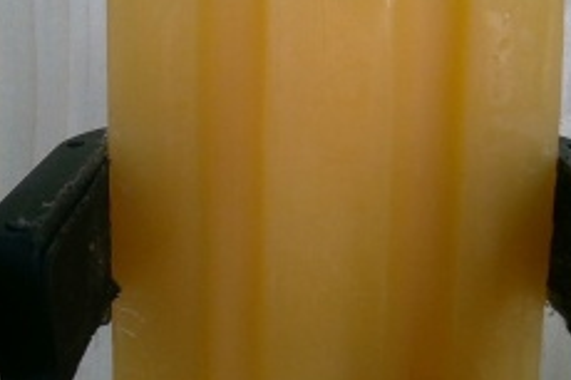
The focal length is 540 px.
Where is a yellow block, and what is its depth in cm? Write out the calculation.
Position in the image: (333, 53)
Endpoints: (112, 173), (552, 173)
Apparent size = 552 − 112 = 440 px
True size ≈ 6.3 cm
Depth = focal length × true size / apparent size = 540 × 6.3 / 440 = 7.7 cm
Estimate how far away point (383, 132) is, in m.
0.073
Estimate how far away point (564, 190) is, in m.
0.081
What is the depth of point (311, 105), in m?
0.072
